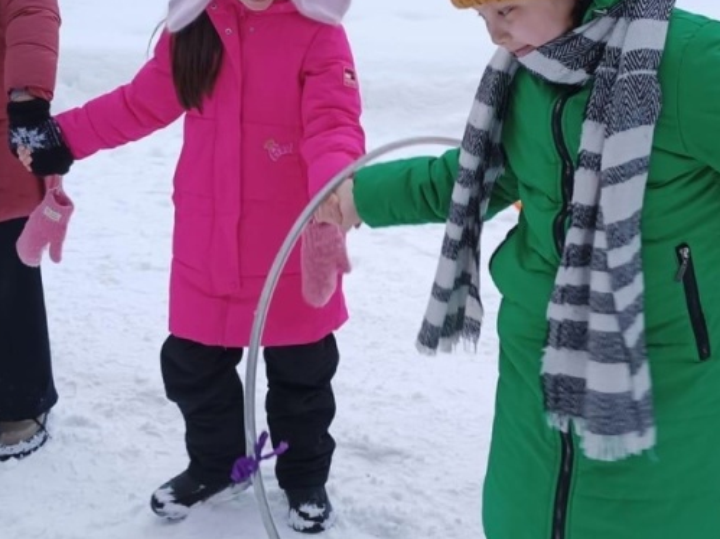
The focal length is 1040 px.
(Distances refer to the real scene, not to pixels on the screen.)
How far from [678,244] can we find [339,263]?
0.97m

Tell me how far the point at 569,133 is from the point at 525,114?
13 centimetres

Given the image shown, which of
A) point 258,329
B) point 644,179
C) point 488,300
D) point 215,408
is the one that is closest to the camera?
point 644,179

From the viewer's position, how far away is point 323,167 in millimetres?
2632

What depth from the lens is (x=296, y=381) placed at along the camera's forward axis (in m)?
3.05

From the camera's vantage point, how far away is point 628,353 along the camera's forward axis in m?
1.86

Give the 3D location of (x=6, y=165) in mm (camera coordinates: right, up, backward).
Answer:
(-1118, 335, -3344)

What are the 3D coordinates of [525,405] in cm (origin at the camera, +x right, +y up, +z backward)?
(33, -27, -210)

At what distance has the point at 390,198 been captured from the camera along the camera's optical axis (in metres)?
2.29

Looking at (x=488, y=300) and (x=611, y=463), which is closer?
(x=611, y=463)

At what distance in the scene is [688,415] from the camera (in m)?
1.95

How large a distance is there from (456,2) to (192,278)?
4.63 ft

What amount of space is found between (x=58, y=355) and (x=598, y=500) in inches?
110

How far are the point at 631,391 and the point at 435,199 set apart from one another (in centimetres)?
63

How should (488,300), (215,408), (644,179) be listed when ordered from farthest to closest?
(488,300)
(215,408)
(644,179)

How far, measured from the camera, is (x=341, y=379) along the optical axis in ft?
13.0

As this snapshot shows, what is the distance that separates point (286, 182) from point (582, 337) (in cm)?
118

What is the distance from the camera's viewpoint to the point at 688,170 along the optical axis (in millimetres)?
1842

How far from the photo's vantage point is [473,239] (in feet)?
7.03

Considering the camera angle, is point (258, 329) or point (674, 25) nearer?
point (674, 25)

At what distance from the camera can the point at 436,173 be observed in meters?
2.25

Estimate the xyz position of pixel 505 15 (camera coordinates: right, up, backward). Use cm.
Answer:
(26, 45, -181)
